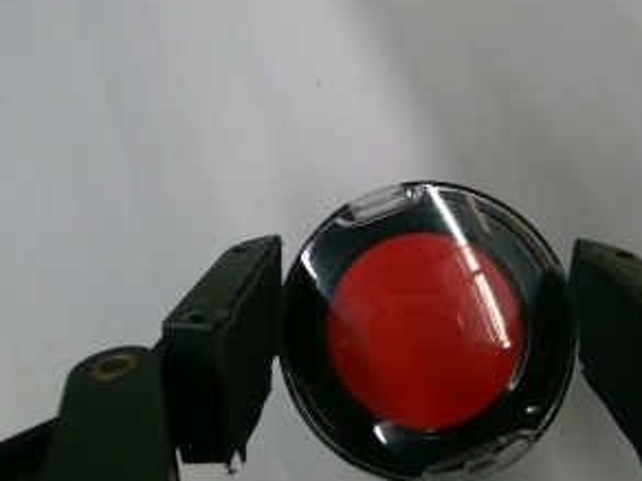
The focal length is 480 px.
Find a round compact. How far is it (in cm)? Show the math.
Location: (427, 323)
Edges: (280, 333), (574, 333)
Apparent size = 574 - 280 = 294 px
True size ≈ 5.1 cm
Distance from the camera = focal length · true size / apparent size = 480 · 5.1 / 294 = 8.3 cm
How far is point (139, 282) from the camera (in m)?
0.15
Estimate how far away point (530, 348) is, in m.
0.08
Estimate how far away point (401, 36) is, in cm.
16.6
